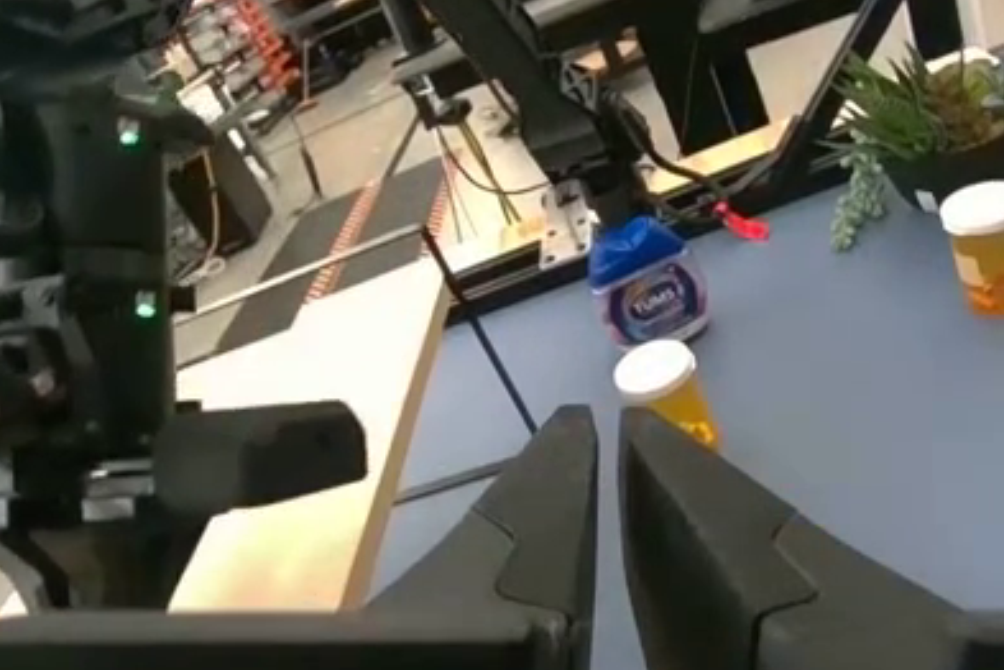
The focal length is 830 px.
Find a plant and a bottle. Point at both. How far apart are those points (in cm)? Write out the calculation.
Plant: pixel (923, 111), depth ≈ 53.3 cm
Bottle: pixel (645, 277), depth ≈ 55.8 cm
Gap across the image ≈ 20.7 cm
Depth gap = 55.8 − 53.3 = 2.5 cm
Distance = √(gap across the image² + depth gap²) = √(20.7² + 2.5²) = 20.9 cm
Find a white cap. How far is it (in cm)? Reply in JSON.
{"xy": [987, 208], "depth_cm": 45.6}
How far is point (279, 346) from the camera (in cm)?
49.6
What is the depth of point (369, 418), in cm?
37.9
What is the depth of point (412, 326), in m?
0.442
